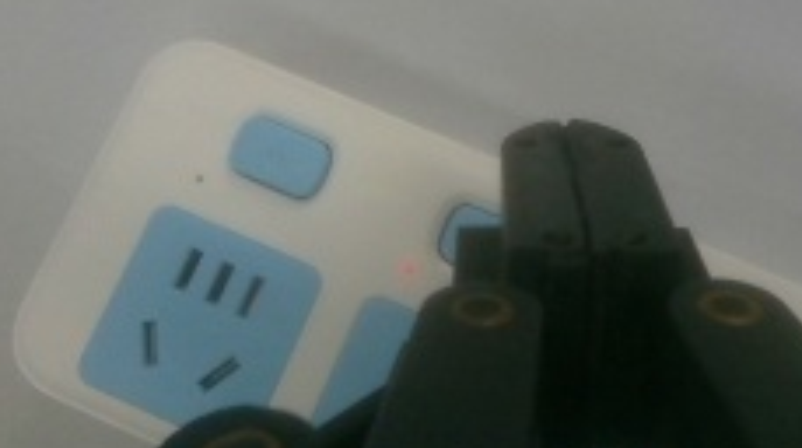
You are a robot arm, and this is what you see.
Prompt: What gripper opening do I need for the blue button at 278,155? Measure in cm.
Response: Around 1.2 centimeters.

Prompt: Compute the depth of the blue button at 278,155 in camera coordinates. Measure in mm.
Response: Around 141 millimeters.

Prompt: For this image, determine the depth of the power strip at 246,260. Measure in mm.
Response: Around 138 millimeters.

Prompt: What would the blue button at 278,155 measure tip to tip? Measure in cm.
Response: Around 1.8 centimeters.

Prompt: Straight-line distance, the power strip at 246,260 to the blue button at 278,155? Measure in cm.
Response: Around 2.0 centimeters.

